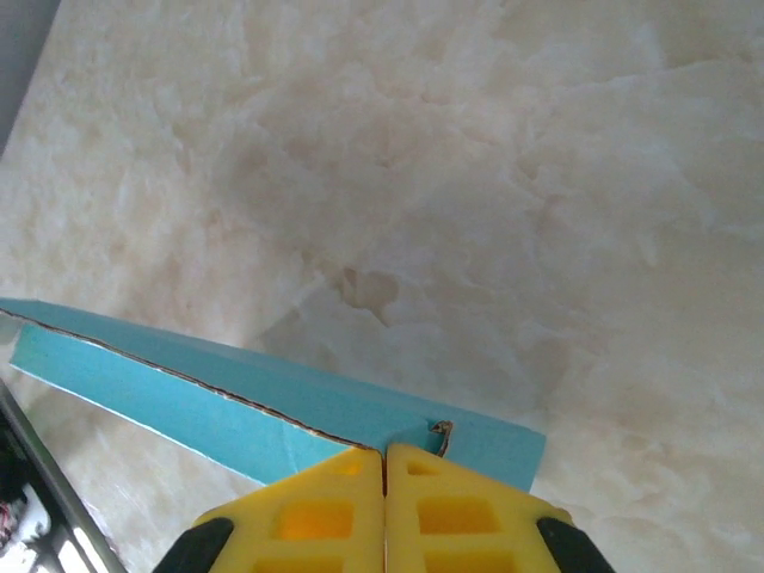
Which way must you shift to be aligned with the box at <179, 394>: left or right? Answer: left
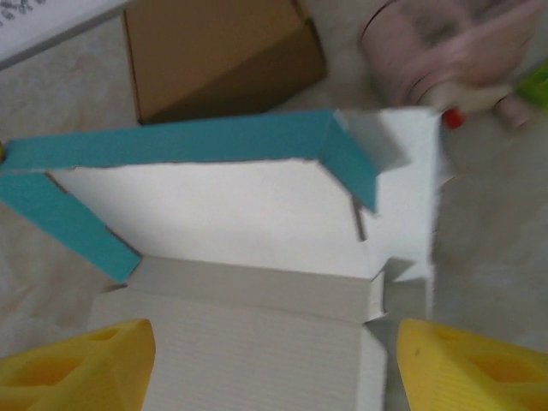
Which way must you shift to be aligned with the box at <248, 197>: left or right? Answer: left
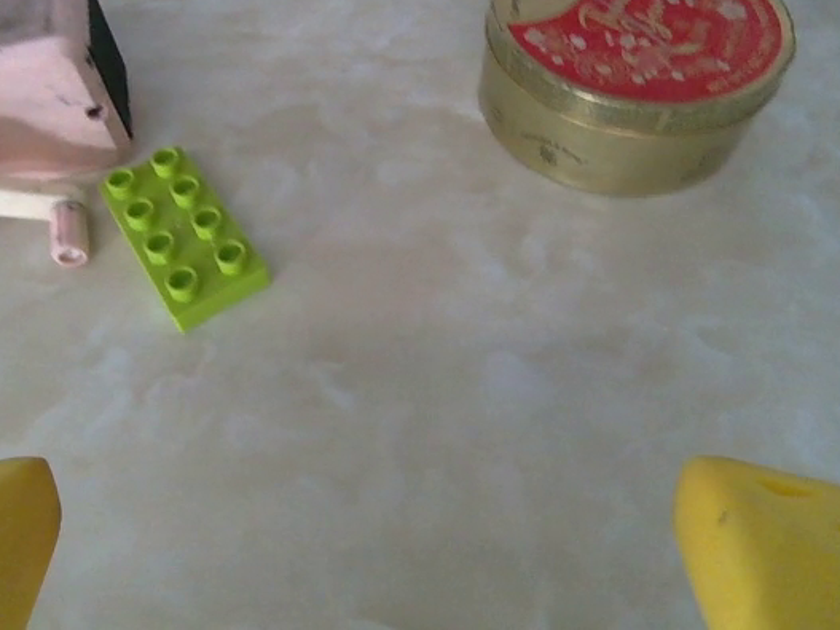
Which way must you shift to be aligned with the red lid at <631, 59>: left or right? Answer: right
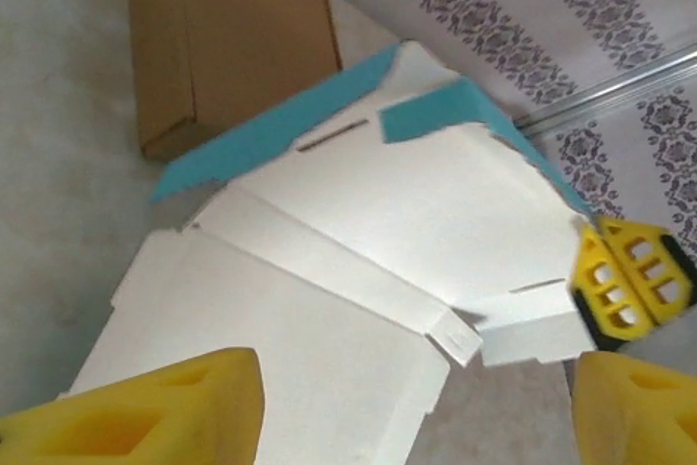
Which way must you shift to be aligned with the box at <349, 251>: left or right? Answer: left
